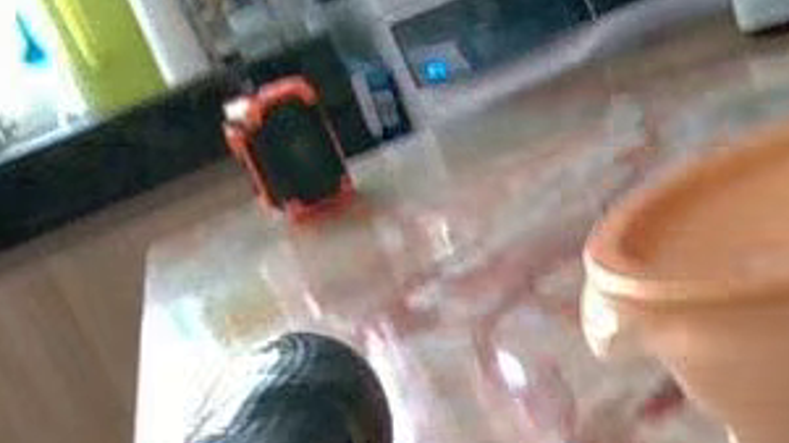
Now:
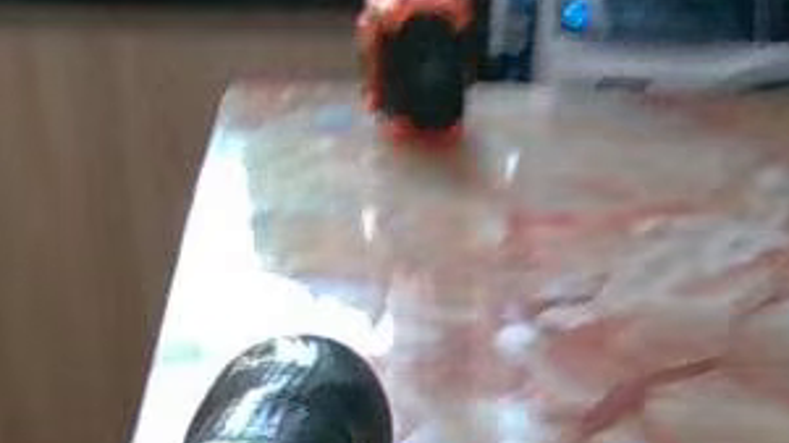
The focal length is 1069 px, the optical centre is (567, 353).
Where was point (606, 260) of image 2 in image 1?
[490, 216]
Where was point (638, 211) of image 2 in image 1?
[511, 173]
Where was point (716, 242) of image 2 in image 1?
[581, 165]
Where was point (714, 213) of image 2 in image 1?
[575, 147]
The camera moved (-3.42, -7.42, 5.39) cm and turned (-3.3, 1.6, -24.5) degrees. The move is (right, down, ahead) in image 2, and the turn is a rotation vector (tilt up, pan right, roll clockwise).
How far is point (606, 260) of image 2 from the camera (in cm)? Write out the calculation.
In image 1: (490, 216)
Lens distortion: small
With the camera's turn undone = (490, 216) rotated by (3.3, -1.6, 24.5) degrees = (538, 128)
Shift in y = 128 − 260 = -132 px
Pixels from centre = 128 − 353 = -225 px
Depth = (focal length × move down − pixels from centre × move ahead) ÷ shift = (1069 × (-7.42) − (-225) × 5.39) ÷ (-132) = (-7931.98 − (-1212.75)) ÷ (-132) = -6719.23 ÷ (-132) = 50.9 cm
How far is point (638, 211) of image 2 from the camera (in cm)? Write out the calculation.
In image 1: (511, 173)
Lens distortion: small
With the camera's turn undone = (511, 173) rotated by (3.3, -1.6, 24.5) degrees = (575, 97)
Shift in y = 97 − 211 = -114 px
Pixels from centre = 97 − 353 = -256 px
Depth = (focal length × move down − pixels from centre × move ahead) ÷ shift = (1069 × (-7.42) − (-256) × 5.39) ÷ (-114) = (-7931.98 − (-1379.84)) ÷ (-114) = -6552.14 ÷ (-114) = 57.5 cm
